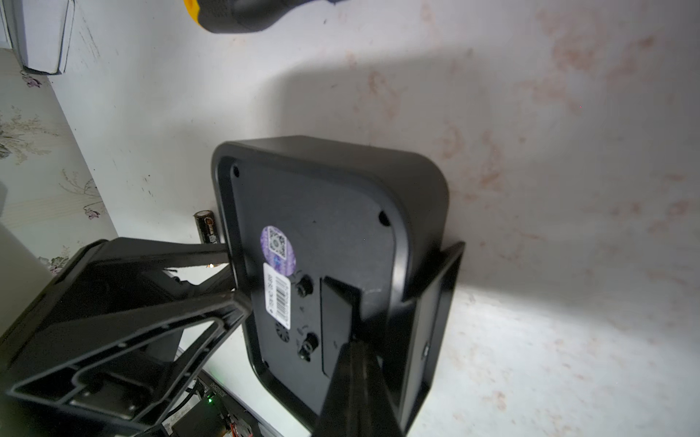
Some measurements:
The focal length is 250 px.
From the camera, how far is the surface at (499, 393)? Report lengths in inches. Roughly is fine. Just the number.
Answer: 4
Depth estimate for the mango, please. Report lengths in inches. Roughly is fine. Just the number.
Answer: Mango not found.
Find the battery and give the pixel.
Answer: (207, 228)
